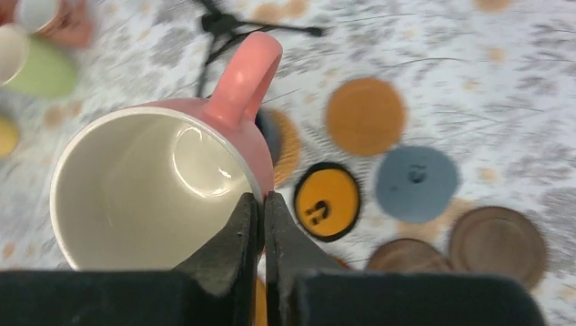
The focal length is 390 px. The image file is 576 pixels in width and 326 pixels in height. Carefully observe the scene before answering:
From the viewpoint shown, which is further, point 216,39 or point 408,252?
point 216,39

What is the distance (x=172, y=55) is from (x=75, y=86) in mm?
168

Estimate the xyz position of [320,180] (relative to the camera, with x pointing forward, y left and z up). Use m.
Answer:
(0.461, -0.037, -0.020)

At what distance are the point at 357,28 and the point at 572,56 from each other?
22.3 cm

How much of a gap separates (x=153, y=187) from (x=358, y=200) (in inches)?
11.81

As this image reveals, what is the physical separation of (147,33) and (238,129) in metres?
0.48

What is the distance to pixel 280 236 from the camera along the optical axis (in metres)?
0.10

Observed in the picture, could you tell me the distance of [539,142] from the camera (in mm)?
414

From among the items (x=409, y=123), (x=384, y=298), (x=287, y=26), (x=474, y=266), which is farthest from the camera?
(x=287, y=26)

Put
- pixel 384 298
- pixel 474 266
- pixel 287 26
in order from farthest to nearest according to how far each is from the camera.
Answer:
pixel 287 26 → pixel 474 266 → pixel 384 298

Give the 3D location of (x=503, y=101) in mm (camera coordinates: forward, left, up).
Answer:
(427, -227, 65)

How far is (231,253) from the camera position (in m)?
0.09

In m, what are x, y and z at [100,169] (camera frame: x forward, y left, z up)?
(0.159, 0.078, -0.003)

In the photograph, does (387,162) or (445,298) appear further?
(387,162)

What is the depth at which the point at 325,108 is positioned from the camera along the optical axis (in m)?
0.47

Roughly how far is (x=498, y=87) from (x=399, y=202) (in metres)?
0.16

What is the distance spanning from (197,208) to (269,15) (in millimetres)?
380

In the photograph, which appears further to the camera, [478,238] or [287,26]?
[287,26]

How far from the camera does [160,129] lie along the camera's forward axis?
0.18 meters

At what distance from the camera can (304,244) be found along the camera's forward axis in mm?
94

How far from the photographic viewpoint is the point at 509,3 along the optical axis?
43.7 cm

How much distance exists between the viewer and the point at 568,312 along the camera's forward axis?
39.1cm

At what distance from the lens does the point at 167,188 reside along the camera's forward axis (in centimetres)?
19.2
